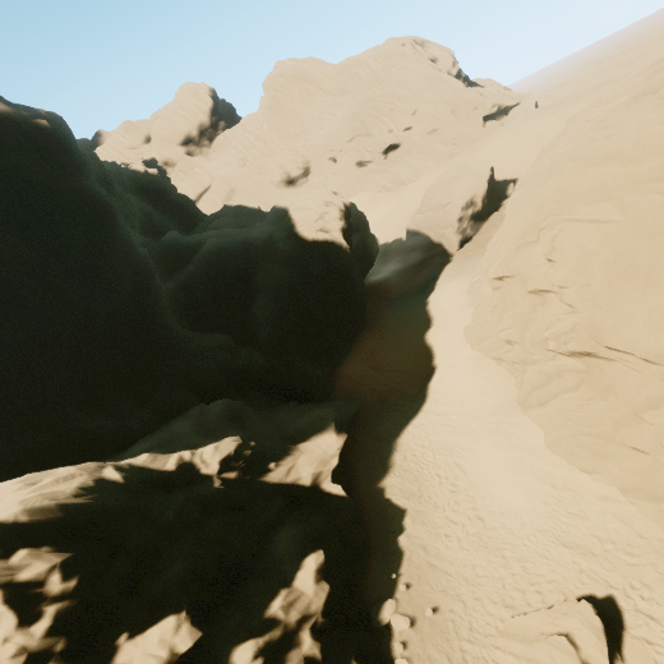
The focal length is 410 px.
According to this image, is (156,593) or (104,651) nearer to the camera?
(104,651)

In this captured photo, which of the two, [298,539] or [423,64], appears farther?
[423,64]

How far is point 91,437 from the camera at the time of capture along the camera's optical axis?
2165 centimetres

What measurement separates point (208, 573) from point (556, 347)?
612 inches

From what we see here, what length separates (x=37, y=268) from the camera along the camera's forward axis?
882 inches

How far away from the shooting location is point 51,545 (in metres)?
11.8

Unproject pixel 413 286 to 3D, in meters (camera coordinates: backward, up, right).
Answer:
(-38.69, 4.19, 7.81)

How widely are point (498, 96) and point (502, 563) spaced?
64.5m

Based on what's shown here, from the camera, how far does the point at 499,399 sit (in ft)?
68.2

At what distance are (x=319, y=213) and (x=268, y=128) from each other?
5201 centimetres

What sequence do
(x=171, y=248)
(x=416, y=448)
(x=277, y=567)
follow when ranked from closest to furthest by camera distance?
(x=277, y=567)
(x=416, y=448)
(x=171, y=248)

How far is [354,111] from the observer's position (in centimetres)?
6612

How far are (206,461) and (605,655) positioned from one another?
15375 millimetres

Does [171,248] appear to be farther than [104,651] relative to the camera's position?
Yes

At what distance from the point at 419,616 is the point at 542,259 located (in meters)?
14.0

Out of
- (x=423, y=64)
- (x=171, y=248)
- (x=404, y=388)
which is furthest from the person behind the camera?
(x=423, y=64)

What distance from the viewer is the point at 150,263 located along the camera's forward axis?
2812 cm

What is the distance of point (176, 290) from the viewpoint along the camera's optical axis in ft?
111

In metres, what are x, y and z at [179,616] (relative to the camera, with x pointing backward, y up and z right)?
(-11.81, -8.39, -4.46)

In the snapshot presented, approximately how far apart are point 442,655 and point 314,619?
171 inches

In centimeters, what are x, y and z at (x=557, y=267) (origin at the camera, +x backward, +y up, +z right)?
(-1465, 234, 831)

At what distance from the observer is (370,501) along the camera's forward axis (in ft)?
64.1

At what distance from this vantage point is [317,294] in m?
30.6
